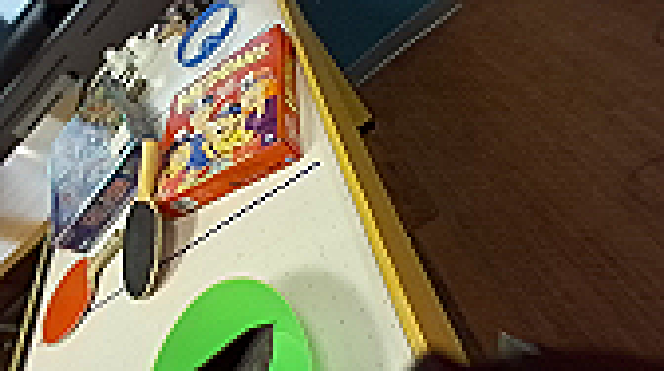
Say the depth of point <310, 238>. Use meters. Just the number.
0.41
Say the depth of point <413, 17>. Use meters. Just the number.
1.40
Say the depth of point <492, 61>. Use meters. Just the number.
1.22
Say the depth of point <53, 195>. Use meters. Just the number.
0.76
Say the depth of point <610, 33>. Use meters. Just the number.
1.03
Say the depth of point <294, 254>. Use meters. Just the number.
0.42
